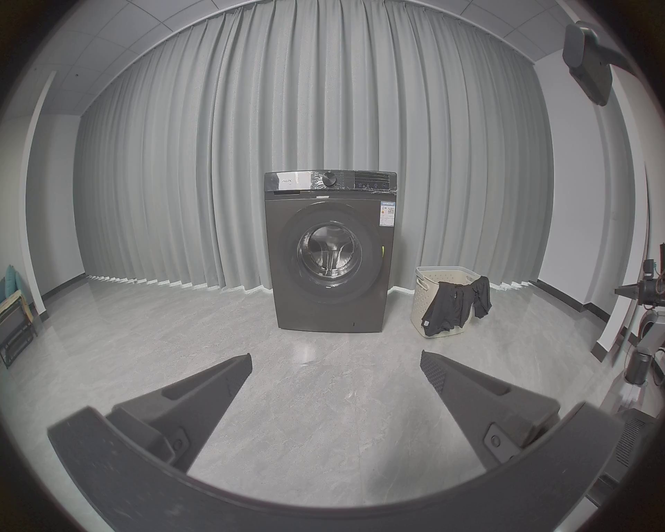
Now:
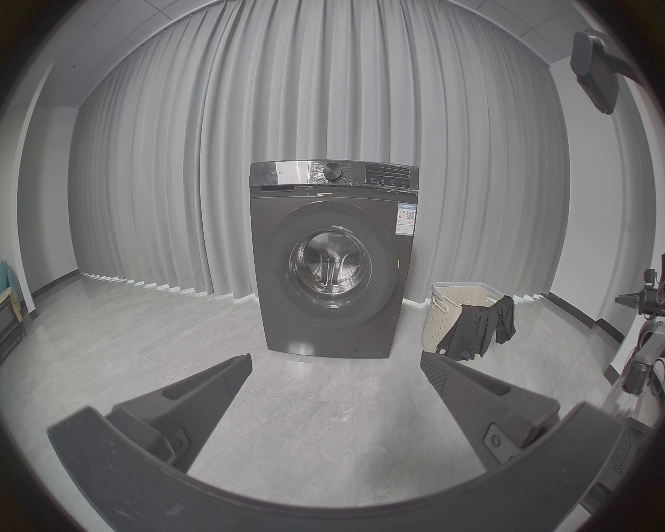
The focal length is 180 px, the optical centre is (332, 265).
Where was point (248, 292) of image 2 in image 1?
[257, 284]
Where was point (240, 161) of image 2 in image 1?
[248, 167]
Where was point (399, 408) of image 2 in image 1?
[391, 370]
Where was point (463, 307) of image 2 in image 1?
[440, 283]
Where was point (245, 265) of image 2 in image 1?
[254, 259]
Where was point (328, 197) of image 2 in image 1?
[326, 199]
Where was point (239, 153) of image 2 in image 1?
[246, 161]
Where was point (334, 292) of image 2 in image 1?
[333, 275]
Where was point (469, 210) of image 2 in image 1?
[452, 204]
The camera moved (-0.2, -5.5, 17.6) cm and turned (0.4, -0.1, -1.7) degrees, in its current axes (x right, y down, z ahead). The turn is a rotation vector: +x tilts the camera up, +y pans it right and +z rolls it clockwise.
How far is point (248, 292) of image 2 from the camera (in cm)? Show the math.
Match in image 1: (257, 284)
Lens distortion: small
Corrected for the turn = (257, 284) rotated by (-0.4, 0.1, 1.7) degrees = (257, 283)
Disparity in x = 257 - 248 = 9 px, too small to triangulate
Depth by eye ≈ 132.5 cm
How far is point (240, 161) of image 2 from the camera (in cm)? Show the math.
Match in image 1: (248, 167)
Lens distortion: too large to triangulate
Depth by eye ≈ 103.2 cm
